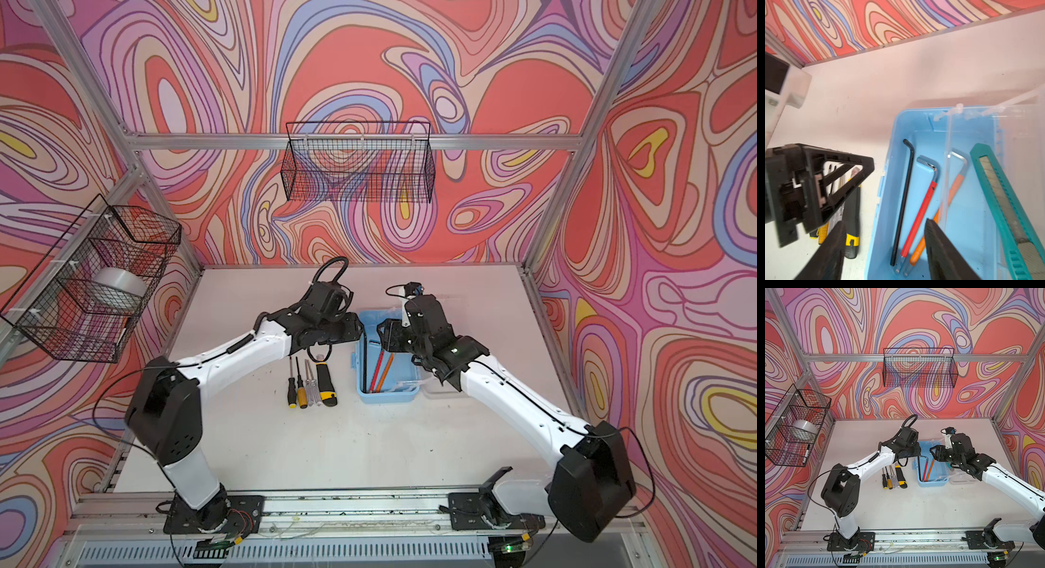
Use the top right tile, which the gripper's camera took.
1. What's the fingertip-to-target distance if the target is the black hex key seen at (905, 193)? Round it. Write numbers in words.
Twenty-one centimetres
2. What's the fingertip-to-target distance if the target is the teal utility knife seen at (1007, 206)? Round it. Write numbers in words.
Fifteen centimetres
